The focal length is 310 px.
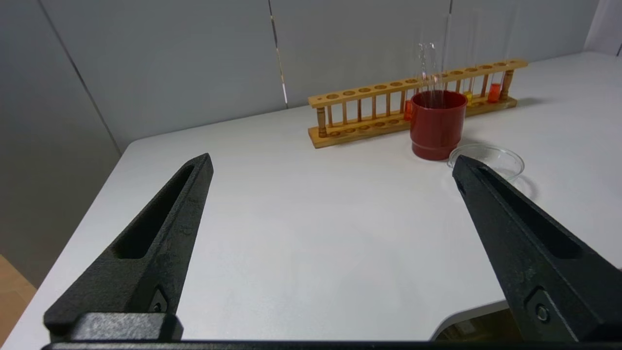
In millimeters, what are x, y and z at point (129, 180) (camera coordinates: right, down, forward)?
(-317, 14, 555)

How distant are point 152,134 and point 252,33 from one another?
0.329m

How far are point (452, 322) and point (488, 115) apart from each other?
422 millimetres

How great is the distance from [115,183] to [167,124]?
0.710 ft

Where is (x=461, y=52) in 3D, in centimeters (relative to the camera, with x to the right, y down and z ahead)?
(37.5, -29.3, 76.1)

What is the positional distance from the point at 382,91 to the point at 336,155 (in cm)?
13.6

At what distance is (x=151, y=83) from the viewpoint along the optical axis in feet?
2.196

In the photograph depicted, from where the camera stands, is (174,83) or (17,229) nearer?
(174,83)

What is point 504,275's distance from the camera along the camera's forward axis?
0.091 meters

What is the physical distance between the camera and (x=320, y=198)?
1.466ft

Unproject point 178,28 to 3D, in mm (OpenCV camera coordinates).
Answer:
(-258, -286, 619)

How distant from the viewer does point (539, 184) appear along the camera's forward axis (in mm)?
411

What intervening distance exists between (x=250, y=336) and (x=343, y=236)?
151mm

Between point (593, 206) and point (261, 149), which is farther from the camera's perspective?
point (261, 149)

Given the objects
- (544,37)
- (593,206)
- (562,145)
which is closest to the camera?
(593,206)

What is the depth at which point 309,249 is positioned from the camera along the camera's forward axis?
0.375 m

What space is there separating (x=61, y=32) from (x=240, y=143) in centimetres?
38.5

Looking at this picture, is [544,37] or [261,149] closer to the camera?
[261,149]

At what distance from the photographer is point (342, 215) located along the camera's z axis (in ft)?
1.356

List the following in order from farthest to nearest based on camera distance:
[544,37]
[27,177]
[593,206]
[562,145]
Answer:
1. [544,37]
2. [27,177]
3. [562,145]
4. [593,206]

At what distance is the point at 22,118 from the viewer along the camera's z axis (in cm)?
64.7

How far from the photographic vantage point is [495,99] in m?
0.607

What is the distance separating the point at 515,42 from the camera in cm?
77.4
